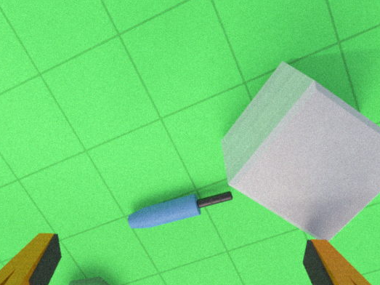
Before grasping, in my camera's picture, do I need to go up or down to point straight at the block at column 310, row 154? -> Go up to aim at the block at column 310, row 154.
If the gripper were to line up with the block at column 310, row 154, would it shift left or right? -> For the block at column 310, row 154, it's right.
Compute the distance along the gripper's forward axis from the finger tips to the plug at column 174, row 210. -> Still 3.3 centimetres.
